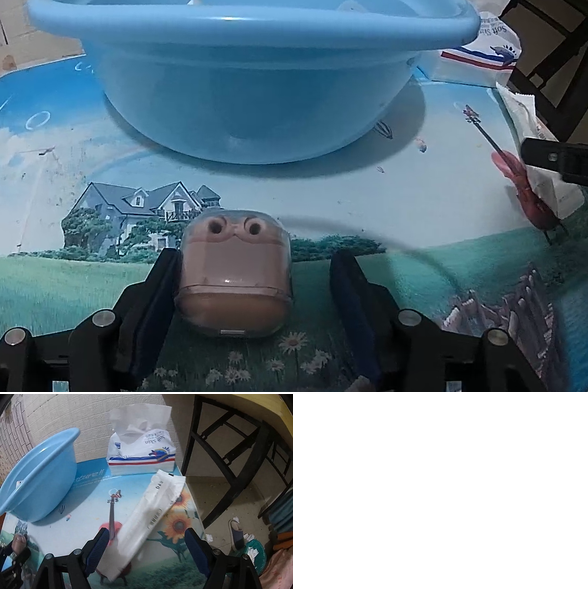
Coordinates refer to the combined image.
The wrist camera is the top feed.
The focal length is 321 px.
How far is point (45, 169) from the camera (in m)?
0.16
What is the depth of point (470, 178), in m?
0.17
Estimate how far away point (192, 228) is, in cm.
11.1
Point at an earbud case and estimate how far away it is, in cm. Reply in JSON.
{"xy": [234, 279], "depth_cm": 9.5}
